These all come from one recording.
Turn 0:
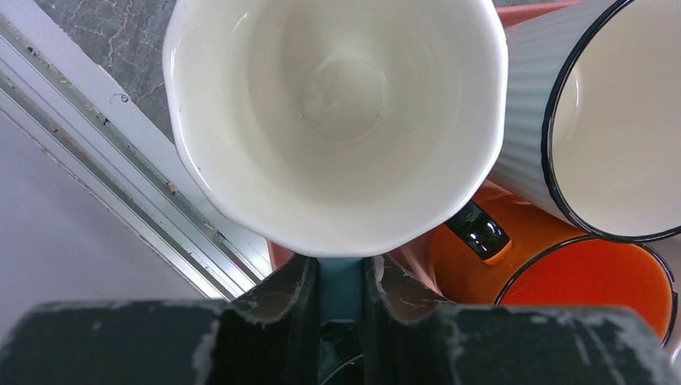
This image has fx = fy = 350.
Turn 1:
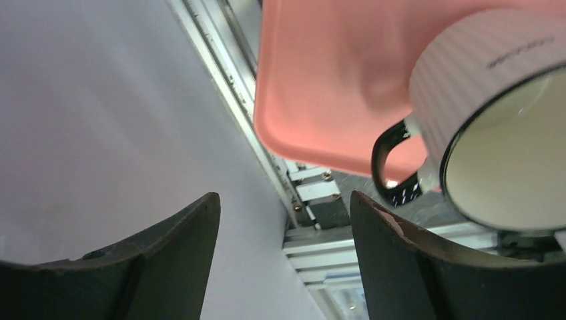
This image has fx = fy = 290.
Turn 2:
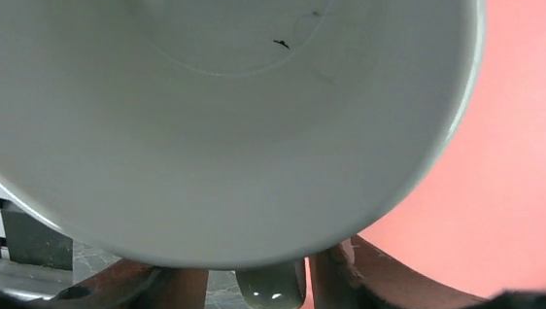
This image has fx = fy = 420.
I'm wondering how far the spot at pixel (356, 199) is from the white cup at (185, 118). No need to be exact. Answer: My estimate is 5 cm.
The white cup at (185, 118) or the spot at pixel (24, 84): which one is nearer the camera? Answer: the spot at pixel (24, 84)
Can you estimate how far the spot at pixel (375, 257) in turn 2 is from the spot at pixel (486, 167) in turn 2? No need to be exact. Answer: My estimate is 12 cm.
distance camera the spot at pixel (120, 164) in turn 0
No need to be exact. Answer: Close to 21 cm.
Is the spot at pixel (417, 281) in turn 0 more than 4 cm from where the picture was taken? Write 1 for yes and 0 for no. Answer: 1
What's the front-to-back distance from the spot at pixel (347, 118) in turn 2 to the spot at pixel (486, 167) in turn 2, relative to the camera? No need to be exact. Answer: 9 cm.
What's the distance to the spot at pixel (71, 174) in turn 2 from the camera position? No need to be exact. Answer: 8 cm.
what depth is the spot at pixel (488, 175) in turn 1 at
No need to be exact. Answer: Maybe 15 cm.
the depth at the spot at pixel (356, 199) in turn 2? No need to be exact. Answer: The camera is 8 cm from the spot at pixel (356, 199) in turn 2.
